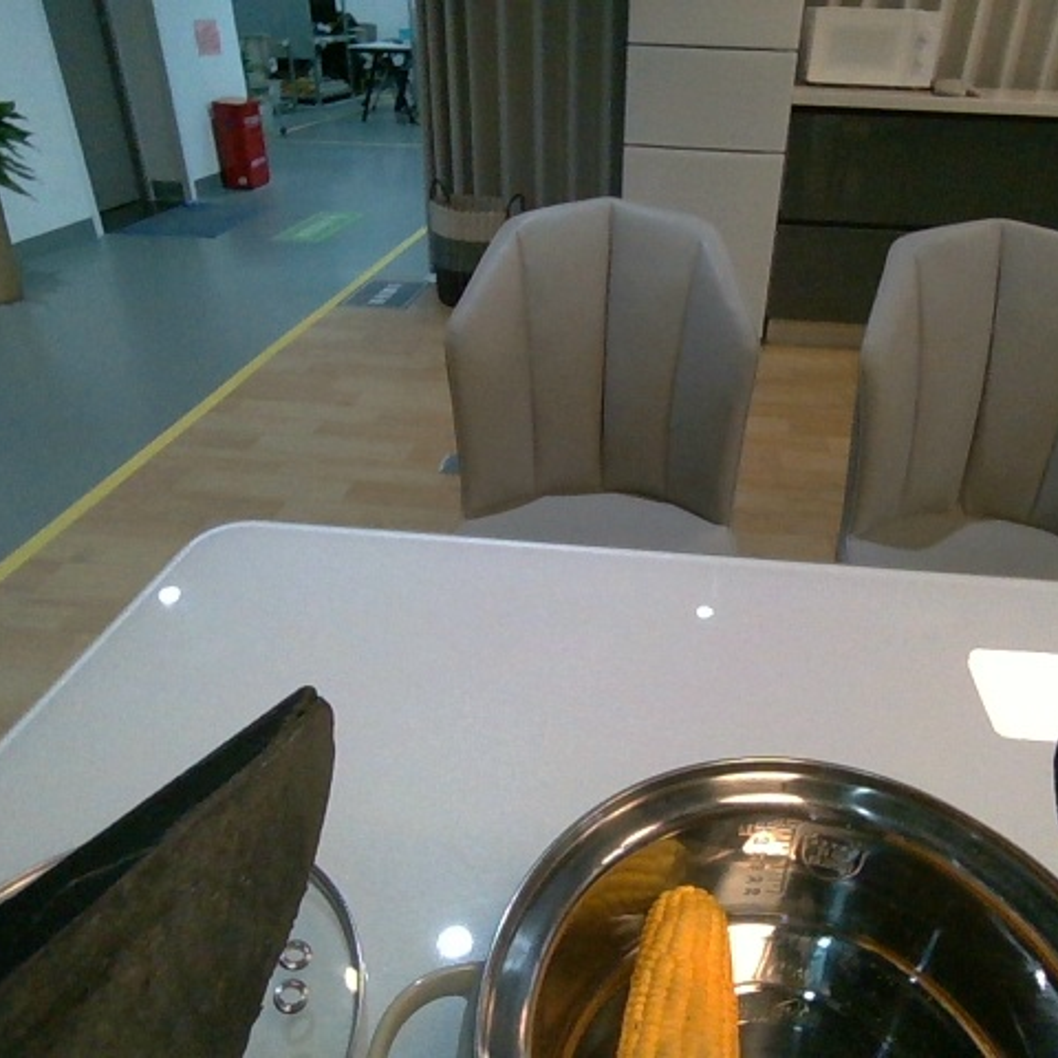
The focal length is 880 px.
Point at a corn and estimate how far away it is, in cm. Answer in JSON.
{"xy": [684, 1015], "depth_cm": 30.2}
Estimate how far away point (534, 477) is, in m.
1.497
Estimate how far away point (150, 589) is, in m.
0.748
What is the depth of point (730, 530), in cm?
142.5
